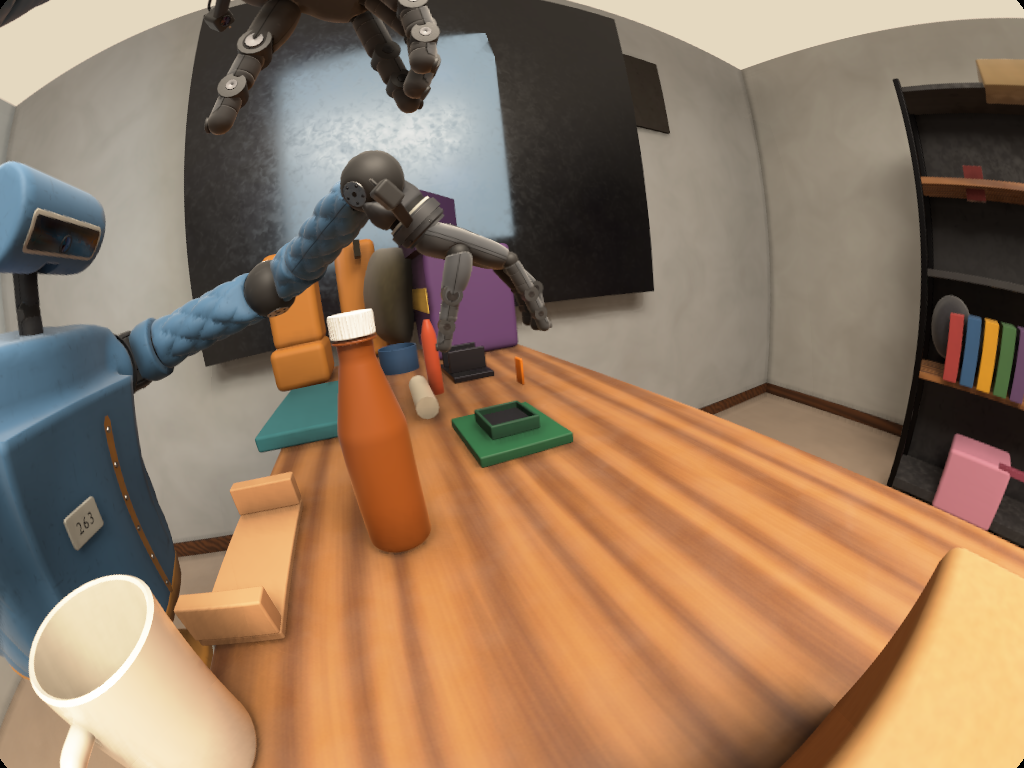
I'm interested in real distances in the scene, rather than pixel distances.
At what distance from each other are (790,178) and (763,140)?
1.269 feet

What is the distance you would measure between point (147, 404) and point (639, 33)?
3.34m

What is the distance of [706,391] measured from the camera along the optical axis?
7.751 feet

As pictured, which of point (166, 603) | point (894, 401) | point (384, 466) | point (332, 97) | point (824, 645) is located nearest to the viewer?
point (824, 645)

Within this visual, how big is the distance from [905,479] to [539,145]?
2.33 metres

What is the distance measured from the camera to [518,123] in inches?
53.66

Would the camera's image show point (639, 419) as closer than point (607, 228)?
Yes

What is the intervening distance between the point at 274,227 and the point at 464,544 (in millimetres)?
1374

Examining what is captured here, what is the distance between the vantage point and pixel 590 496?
31.9cm

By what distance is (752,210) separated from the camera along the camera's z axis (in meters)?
2.21

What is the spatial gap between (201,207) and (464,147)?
105.9 cm

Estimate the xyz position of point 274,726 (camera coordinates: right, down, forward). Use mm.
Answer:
(-125, 180, 114)

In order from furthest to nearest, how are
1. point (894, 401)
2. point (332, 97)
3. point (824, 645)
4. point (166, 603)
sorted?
point (894, 401), point (332, 97), point (166, 603), point (824, 645)

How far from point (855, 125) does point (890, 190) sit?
49.3 cm

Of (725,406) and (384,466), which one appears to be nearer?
(384,466)

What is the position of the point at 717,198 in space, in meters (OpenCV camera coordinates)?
(1.347, -1.216, 2.054)

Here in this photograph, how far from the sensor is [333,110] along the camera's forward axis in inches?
42.65

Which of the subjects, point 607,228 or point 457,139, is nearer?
point 457,139

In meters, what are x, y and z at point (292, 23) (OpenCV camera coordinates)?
(-0.141, -0.231, 0.137)

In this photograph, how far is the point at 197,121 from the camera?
86.5 centimetres

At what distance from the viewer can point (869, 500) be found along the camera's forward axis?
0.22 metres

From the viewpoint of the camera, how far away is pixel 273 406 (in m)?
1.40

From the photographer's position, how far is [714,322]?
2253mm
